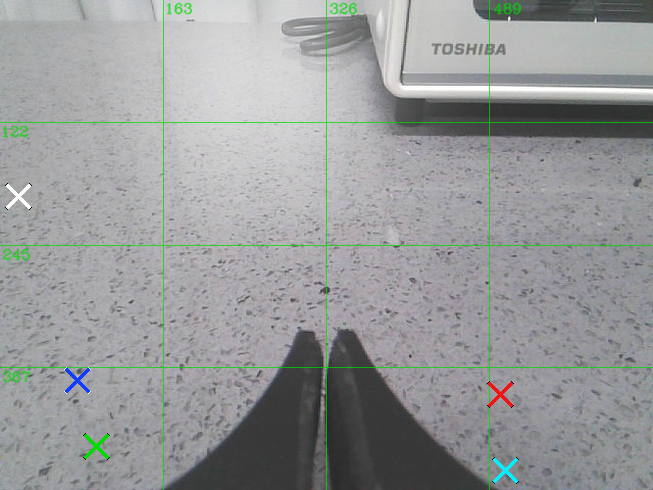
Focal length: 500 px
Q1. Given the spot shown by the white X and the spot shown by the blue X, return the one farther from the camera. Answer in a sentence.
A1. Between the spot shown by the white X and the spot shown by the blue X, the object deeper in the scene is the spot shown by the white X.

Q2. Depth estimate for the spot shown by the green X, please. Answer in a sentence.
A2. From the viewpoint of this photo, the spot shown by the green X is 14.5 cm away.

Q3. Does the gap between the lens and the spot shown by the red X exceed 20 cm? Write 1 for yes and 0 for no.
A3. 0

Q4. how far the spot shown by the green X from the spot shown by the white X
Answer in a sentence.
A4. The distance of the spot shown by the green X from the spot shown by the white X is about 16.1 cm.

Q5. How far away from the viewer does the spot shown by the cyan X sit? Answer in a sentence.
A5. The distance from the camera to the spot shown by the cyan X is 13.9 cm.

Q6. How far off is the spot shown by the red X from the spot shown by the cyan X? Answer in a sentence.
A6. Between the spot shown by the cyan X and the spot shown by the red X, the distance is 2.5 cm.

